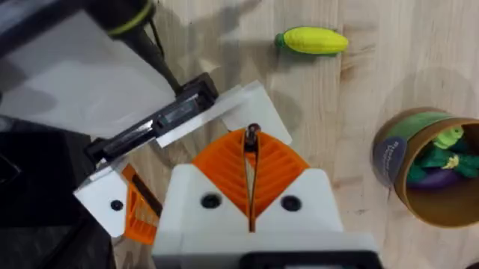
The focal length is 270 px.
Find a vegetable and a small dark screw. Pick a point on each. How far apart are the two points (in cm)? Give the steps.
Vegetable: at (310, 39), depth ≈ 33.6 cm
Small dark screw: at (251, 134), depth ≈ 18.6 cm
Difference in the image plane ≈ 13.8 cm
Depth difference = 33.6 - 18.6 = 15.0 cm
Total distance = √(difference in the image plane² + depth difference²) = √(13.8² + 15.0²) = 20.4 cm
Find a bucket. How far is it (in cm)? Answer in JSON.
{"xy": [434, 206], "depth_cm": 36.6}
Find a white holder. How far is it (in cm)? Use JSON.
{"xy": [247, 104], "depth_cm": 20.4}
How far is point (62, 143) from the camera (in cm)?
123.6
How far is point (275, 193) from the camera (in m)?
0.145
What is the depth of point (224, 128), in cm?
39.3
